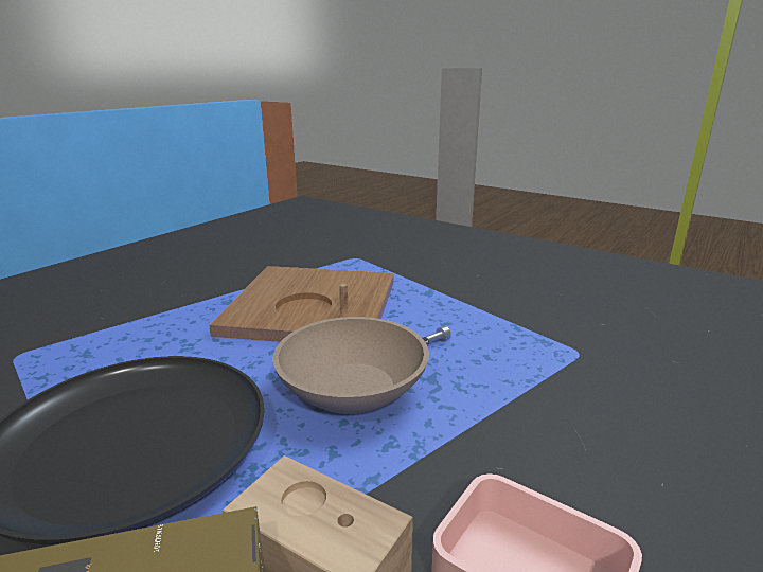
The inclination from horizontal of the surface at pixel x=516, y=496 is 90°.
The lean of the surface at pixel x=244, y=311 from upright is 90°.
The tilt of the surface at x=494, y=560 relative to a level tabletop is 0°.
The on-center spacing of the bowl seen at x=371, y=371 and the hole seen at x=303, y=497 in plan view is 12cm.
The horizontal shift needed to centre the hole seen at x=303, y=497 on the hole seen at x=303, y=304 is 24cm.
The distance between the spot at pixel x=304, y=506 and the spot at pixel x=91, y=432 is 16cm.
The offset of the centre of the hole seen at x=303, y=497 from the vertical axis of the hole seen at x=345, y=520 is 2cm.
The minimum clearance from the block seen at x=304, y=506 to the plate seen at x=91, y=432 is 3cm.
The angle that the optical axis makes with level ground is 23°.
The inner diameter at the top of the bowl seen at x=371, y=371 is 9cm.
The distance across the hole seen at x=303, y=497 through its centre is 2cm.
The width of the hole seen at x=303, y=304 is 5cm.
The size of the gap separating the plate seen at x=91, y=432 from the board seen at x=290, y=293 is 6cm.
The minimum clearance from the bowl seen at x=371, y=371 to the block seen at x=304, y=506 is 5cm.
